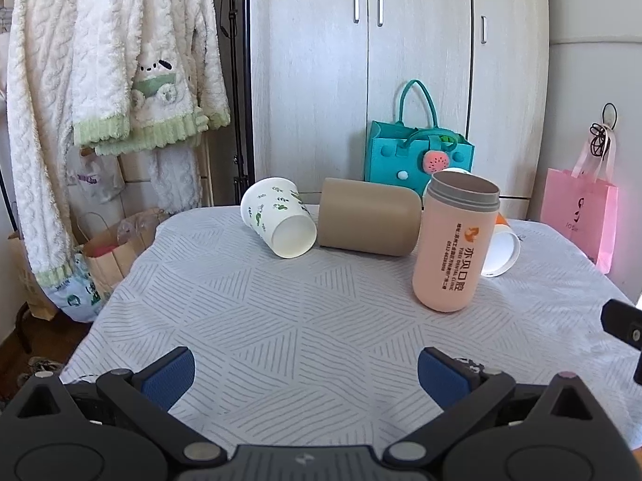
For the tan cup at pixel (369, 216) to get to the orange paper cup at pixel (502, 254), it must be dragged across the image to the right.
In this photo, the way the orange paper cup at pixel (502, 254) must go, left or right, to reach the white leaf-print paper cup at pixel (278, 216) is left.
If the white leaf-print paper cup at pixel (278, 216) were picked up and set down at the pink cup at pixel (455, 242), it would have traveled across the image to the right.
